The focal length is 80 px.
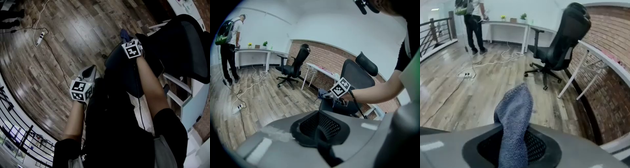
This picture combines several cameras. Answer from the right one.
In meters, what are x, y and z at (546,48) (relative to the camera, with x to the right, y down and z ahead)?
(0.353, -0.561, 1.158)

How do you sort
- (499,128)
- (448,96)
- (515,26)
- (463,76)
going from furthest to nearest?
(515,26), (463,76), (448,96), (499,128)

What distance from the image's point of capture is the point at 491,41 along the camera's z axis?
2274 millimetres

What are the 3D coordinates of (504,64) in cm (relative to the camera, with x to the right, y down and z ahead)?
(-38.4, -38.2, 142.1)

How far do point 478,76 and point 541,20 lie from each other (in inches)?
86.60

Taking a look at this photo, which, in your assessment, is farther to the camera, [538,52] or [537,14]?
[537,14]

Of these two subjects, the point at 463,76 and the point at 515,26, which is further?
the point at 515,26

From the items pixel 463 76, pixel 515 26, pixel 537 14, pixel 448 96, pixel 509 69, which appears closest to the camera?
pixel 448 96

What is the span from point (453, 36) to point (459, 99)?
324.9 centimetres

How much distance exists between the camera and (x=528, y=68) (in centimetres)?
146.3

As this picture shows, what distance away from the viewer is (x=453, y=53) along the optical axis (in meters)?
1.456

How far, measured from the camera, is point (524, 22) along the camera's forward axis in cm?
187.5

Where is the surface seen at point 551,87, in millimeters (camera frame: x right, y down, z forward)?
(411, 51, 1188)

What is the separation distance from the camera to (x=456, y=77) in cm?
93.2

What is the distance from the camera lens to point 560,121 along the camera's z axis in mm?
788

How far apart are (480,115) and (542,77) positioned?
43.09 inches

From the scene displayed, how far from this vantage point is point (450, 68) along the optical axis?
3.427ft

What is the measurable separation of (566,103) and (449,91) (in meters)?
1.600

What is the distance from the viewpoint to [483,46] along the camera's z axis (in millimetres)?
1547

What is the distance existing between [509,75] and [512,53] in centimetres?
89.6

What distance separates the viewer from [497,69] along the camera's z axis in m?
1.248

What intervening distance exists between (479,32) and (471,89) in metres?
1.249

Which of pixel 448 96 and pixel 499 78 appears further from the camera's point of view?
pixel 499 78
